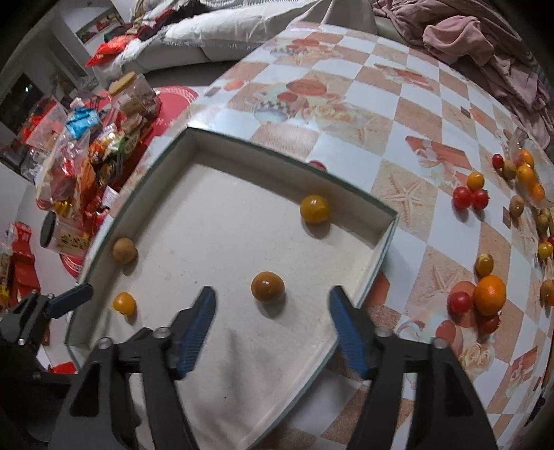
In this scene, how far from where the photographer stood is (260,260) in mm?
164

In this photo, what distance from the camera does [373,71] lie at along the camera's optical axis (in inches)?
8.68

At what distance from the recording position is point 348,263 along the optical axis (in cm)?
15.3

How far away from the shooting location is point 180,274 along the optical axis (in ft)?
0.554

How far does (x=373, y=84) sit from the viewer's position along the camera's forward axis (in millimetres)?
211

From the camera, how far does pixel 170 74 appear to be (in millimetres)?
1273

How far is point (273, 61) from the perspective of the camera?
255 mm

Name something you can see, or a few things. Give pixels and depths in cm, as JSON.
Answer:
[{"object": "dark orange fruit", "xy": [267, 286], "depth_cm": 13.8}]

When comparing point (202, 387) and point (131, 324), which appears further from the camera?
point (131, 324)

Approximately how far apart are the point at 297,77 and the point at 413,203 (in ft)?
0.730

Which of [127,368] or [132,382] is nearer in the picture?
[127,368]

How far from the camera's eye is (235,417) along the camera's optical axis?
0.124 m

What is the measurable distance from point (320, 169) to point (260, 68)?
240 mm

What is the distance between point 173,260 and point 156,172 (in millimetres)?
91

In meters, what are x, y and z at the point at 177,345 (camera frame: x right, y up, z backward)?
(-0.037, -0.043, -0.069)

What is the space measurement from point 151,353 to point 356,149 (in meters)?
0.220

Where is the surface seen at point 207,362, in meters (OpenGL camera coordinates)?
(-0.051, -0.100, -0.142)
